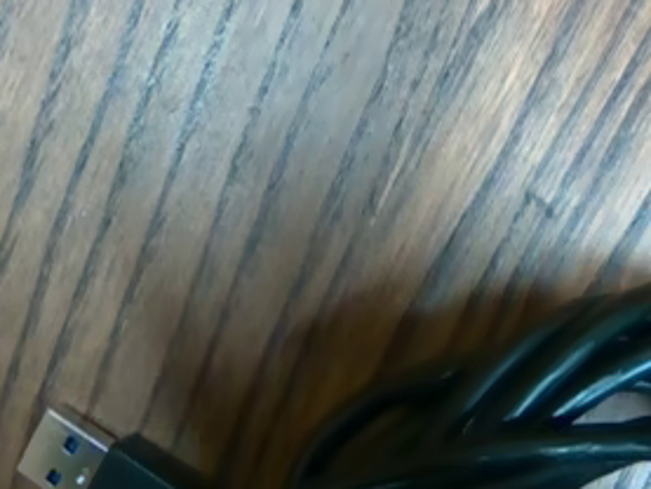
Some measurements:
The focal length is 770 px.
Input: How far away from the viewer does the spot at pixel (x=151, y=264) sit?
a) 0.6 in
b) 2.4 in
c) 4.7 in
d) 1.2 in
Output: c)
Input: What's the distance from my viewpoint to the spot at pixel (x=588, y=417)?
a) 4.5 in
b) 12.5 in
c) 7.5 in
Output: a)
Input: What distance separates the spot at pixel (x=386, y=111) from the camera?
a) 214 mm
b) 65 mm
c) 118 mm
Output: c)
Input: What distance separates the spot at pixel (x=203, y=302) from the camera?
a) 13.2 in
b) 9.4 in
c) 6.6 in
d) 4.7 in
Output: d)
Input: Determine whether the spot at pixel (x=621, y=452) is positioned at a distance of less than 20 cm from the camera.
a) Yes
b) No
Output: a)
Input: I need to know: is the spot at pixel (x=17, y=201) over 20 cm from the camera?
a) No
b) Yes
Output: a)
